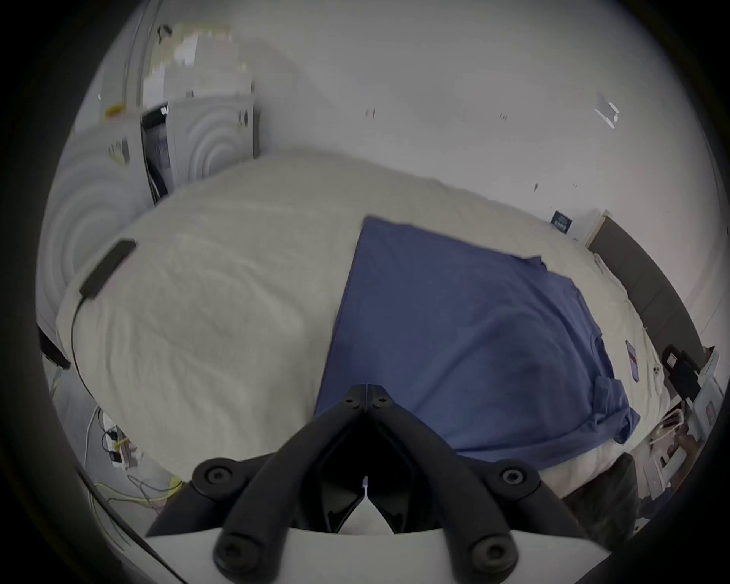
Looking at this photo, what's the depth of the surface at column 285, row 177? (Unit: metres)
0.530 metres
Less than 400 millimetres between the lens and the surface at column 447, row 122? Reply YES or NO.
NO
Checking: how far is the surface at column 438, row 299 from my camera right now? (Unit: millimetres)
302 millimetres
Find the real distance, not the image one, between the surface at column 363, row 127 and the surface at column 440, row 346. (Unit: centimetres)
109.7 centimetres
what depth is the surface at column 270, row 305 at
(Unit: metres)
0.241 metres
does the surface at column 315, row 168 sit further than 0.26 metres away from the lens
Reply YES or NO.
YES
